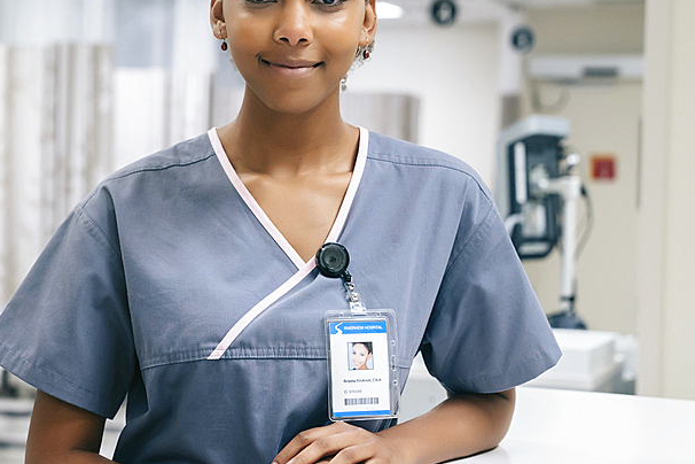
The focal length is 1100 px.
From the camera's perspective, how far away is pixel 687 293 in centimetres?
216

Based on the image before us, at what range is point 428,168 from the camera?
133cm

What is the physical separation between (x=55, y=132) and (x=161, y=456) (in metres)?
5.28

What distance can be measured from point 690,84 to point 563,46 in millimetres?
8763

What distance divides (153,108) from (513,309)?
671 centimetres

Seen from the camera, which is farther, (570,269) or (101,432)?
(570,269)

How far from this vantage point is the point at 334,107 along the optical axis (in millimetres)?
1299

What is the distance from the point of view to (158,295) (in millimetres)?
1181

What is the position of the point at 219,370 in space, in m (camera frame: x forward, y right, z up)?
(1.17, -0.14, -0.15)

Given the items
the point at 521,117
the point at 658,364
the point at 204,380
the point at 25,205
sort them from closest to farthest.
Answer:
the point at 204,380 → the point at 658,364 → the point at 25,205 → the point at 521,117

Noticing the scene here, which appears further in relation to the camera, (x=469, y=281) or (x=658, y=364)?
(x=658, y=364)

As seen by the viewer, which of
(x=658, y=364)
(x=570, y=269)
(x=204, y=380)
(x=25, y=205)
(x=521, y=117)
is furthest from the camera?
(x=521, y=117)

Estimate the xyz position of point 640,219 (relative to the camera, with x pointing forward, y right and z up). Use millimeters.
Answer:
(2242, 591, 25)

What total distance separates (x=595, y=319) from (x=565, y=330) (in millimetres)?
7868

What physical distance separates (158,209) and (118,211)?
4 centimetres

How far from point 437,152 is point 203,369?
40 cm

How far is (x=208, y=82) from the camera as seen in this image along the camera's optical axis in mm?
7443

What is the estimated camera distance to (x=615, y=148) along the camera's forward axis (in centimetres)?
1047

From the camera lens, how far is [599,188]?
34.7ft

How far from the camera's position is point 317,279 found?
3.98 ft

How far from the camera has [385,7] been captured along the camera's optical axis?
35.0 feet

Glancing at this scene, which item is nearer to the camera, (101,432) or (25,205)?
(101,432)

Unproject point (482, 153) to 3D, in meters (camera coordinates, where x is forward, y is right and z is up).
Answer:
(11.60, 1.41, 0.83)
